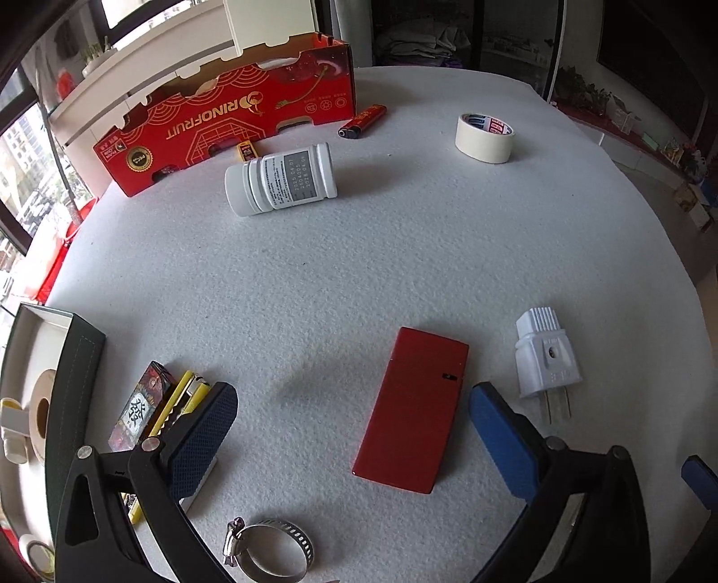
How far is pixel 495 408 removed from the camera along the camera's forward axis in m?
0.08

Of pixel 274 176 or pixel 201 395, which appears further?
pixel 274 176

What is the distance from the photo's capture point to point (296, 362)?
12.9 centimetres

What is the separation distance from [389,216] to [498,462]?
14.8cm

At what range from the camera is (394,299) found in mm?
140

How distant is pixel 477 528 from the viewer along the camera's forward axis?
0.273 feet

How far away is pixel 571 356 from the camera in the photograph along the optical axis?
0.323 ft

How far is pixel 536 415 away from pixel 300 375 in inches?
4.61

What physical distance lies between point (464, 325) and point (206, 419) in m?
0.12

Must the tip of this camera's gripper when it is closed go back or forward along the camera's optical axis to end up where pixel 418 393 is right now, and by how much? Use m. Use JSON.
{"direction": "back", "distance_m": 0.023}

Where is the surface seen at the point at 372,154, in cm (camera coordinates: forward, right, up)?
(20.5, 1.7, 12.6)

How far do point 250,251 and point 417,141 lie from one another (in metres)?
0.17

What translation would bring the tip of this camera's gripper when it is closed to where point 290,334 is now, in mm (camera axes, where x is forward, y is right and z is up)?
(5, -31, 20)

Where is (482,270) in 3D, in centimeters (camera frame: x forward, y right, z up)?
(14.4, 7.4, 2.0)

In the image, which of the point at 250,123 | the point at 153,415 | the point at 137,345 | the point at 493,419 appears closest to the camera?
the point at 493,419

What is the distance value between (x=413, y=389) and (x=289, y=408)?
5.6 cm

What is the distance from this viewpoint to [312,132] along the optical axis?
0.24 m

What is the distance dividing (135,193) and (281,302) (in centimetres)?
27.3

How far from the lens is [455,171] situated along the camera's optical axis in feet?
0.61

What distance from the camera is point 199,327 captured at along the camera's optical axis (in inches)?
5.60

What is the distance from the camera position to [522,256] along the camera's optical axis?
0.480 ft

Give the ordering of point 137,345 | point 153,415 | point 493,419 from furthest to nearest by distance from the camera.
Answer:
point 137,345 → point 153,415 → point 493,419

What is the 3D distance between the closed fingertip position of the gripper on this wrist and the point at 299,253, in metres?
0.08

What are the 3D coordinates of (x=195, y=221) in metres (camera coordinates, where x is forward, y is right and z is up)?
(0.188, -0.125, 0.068)

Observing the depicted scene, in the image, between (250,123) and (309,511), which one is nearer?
(309,511)

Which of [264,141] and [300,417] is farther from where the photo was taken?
[264,141]

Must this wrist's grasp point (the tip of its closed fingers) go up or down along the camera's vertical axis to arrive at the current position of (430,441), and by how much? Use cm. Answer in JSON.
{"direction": "down", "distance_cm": 2.0}
